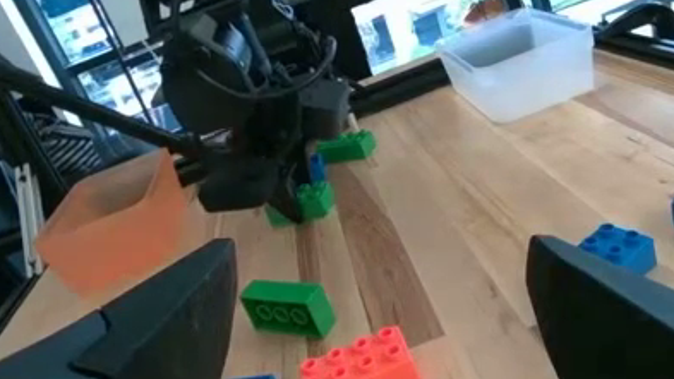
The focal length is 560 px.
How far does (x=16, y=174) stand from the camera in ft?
2.375

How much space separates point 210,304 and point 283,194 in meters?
0.419

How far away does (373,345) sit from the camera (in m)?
0.328

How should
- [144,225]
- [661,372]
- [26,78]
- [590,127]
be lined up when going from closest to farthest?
[661,372], [590,127], [144,225], [26,78]

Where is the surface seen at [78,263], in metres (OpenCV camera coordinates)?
(-0.264, 0.075, 0.567)

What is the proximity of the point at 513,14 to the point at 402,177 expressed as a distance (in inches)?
12.16

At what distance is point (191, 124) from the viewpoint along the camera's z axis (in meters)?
0.397

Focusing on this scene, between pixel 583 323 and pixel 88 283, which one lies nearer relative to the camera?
pixel 583 323

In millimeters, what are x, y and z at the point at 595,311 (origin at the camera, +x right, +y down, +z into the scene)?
(38, 18, 83)

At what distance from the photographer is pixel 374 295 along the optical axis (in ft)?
1.333

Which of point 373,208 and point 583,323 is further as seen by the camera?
point 373,208

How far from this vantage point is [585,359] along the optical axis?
0.087 meters

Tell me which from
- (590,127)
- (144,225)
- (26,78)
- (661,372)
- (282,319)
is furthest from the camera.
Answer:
(26,78)

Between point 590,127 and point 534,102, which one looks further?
point 534,102

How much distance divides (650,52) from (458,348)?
17.38 inches

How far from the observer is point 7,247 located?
0.777 metres

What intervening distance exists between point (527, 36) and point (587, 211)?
1.245ft

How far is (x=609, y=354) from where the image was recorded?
80 mm

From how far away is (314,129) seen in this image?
0.493 metres

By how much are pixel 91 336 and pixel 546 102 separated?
1.890 feet

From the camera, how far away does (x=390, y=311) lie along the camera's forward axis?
0.385 m

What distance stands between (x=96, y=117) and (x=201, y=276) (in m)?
0.702

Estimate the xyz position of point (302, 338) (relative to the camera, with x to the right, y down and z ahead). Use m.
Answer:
(-0.024, 0.103, 0.392)
